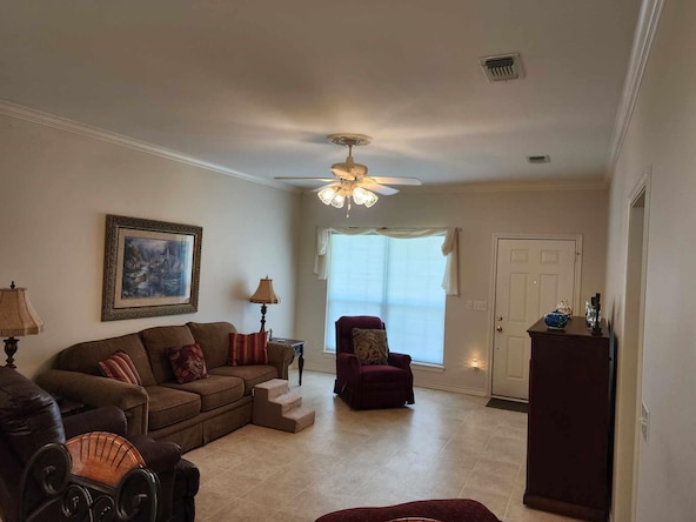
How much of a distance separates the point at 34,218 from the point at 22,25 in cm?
189

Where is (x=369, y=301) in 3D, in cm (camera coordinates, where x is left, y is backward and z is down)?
(-31, -704, 57)

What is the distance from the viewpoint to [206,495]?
3386 mm

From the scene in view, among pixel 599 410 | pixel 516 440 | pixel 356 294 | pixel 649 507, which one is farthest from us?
pixel 356 294

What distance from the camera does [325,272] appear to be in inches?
285

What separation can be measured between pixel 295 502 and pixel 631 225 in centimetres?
271

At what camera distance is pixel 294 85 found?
2.99 m

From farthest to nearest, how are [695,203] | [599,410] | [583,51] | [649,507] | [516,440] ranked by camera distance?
[516,440]
[599,410]
[583,51]
[649,507]
[695,203]

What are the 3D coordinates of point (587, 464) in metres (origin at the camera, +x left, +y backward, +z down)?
(-1.57, -3.26, 1.34)

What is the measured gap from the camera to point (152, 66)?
2822 mm

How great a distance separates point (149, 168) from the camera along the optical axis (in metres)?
4.85

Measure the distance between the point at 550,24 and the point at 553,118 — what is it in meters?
1.40

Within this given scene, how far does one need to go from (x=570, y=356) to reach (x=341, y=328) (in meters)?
3.13

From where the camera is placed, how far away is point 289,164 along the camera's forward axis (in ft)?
17.8

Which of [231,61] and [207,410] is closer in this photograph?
[231,61]

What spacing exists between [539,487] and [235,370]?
2.98 m

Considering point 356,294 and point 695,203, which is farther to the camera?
point 356,294

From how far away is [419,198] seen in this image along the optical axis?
668cm

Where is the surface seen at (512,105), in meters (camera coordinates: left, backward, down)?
(-1.05, -3.21, -1.00)

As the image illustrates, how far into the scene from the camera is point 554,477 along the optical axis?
3343mm

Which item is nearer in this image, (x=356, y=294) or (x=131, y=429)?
(x=131, y=429)

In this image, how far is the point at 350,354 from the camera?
19.2 feet

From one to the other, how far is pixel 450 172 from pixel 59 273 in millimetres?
3944
